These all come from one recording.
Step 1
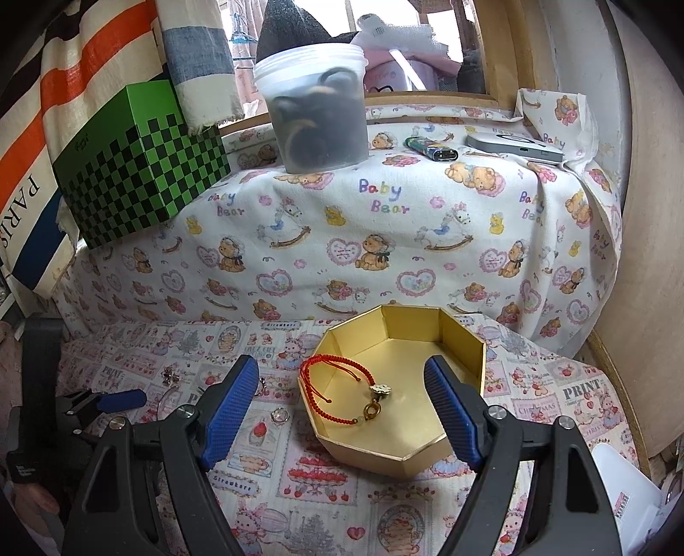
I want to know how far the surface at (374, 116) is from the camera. 9.3 in.
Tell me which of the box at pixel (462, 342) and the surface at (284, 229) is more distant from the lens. The surface at (284, 229).
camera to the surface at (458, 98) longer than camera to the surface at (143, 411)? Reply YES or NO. YES.
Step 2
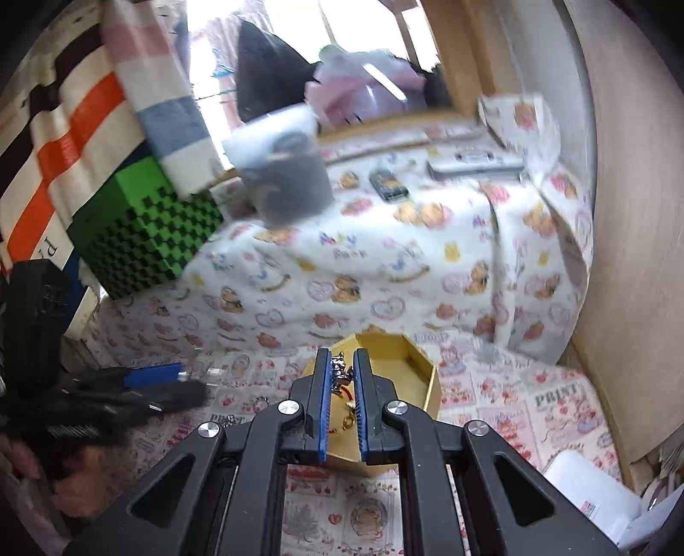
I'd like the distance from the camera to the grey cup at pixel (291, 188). 8.5 in.
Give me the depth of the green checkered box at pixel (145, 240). 8.2 in.
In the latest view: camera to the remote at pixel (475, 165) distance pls 7.9 in.
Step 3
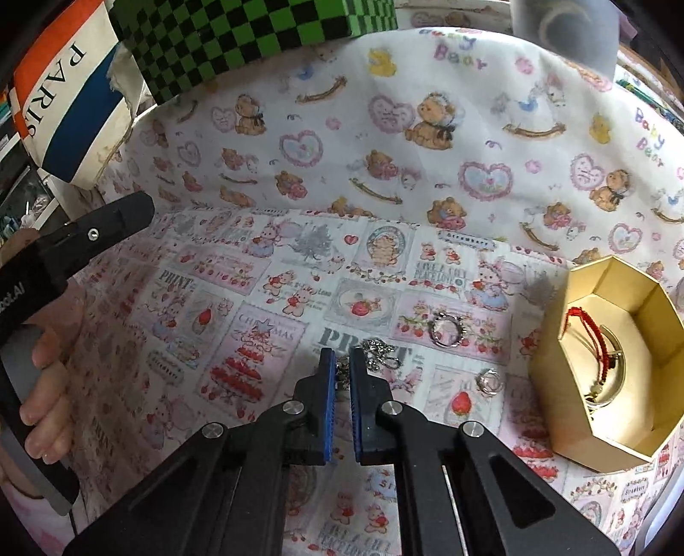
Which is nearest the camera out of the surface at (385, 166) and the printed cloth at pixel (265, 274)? The surface at (385, 166).
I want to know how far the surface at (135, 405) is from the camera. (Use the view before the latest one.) 3.8 in.
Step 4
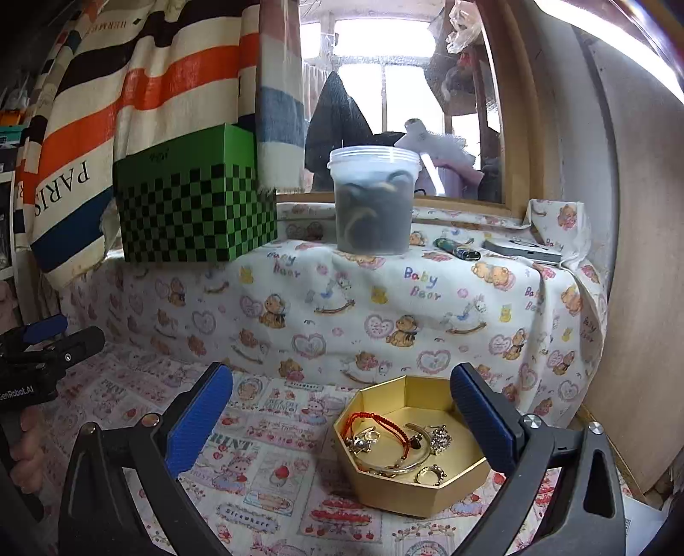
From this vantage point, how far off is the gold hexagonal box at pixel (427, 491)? 4.3 in.
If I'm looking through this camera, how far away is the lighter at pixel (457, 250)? 9.8 in.
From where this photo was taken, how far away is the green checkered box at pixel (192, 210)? 8.5 in.
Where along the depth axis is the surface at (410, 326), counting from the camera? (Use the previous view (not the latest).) 5.8 in.
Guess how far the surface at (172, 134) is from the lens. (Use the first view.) 6.7 in.
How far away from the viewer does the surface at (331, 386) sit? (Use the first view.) 7.9 in.
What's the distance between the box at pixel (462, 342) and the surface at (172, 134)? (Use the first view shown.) 11.9 in.
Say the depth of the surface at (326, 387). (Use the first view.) 7.9 in.
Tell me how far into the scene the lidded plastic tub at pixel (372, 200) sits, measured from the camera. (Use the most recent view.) 9.2 in.
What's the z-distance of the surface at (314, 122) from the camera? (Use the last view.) 20.7 in.
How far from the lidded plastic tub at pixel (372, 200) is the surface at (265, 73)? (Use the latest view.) 7.3 in.
